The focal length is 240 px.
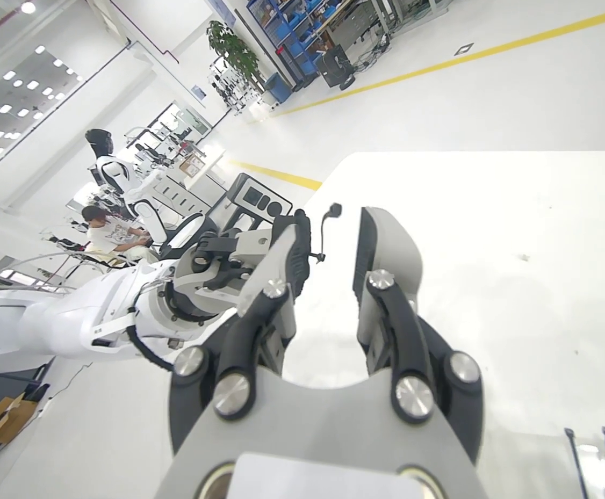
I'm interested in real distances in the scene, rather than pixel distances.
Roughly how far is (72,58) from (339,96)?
5603 mm

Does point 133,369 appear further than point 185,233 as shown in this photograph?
No

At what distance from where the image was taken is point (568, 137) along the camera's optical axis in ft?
2.902

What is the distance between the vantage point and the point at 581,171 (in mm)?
268

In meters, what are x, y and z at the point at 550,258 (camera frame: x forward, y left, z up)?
(0.250, -0.285, -0.010)

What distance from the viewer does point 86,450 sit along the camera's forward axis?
84.83 inches

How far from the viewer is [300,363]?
40.9 cm

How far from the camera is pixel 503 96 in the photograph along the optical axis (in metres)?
1.226

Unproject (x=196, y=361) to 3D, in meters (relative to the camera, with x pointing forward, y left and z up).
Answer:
(0.074, 0.029, -0.031)

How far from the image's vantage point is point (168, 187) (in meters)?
3.179

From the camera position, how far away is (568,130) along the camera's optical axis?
0.895 metres

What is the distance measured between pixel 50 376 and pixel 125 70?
18.190ft

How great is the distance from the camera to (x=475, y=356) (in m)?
0.257

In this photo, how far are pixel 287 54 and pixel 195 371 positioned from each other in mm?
5214

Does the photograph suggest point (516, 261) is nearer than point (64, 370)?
Yes

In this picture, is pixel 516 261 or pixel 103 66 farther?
pixel 103 66

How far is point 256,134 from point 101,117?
3176mm
